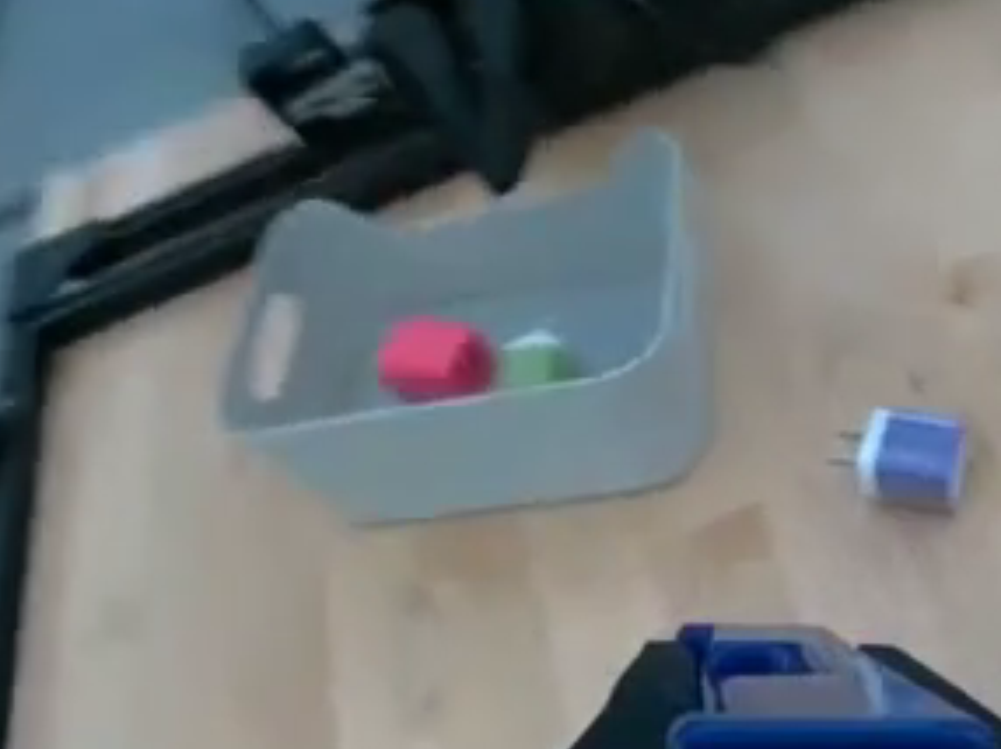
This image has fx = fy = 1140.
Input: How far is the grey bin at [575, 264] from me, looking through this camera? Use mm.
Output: about 534 mm
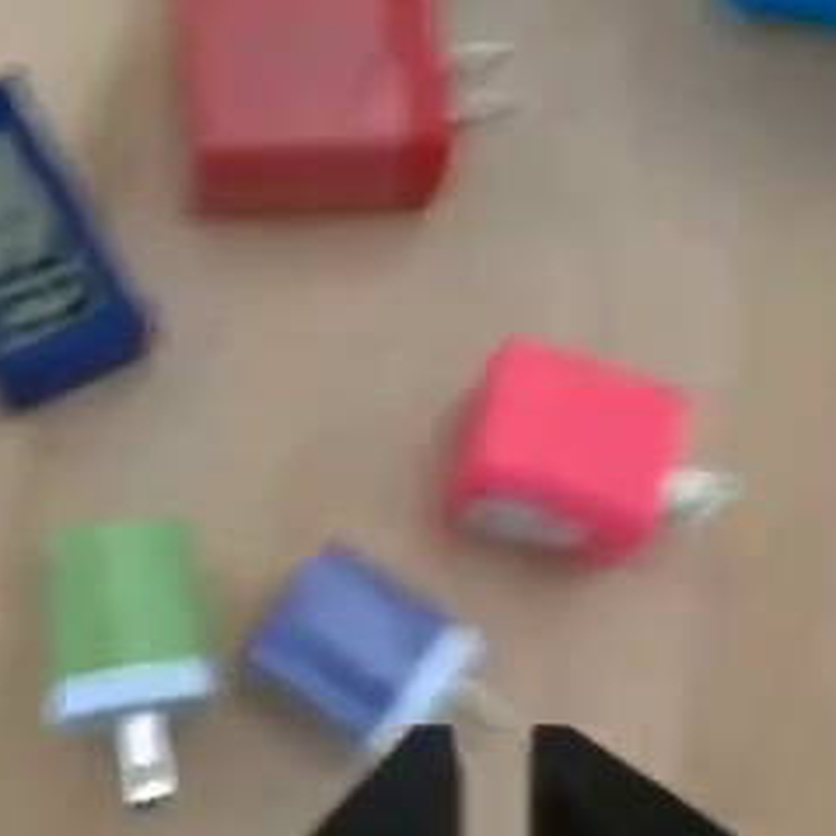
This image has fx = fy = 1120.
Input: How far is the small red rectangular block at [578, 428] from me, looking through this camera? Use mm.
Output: about 223 mm
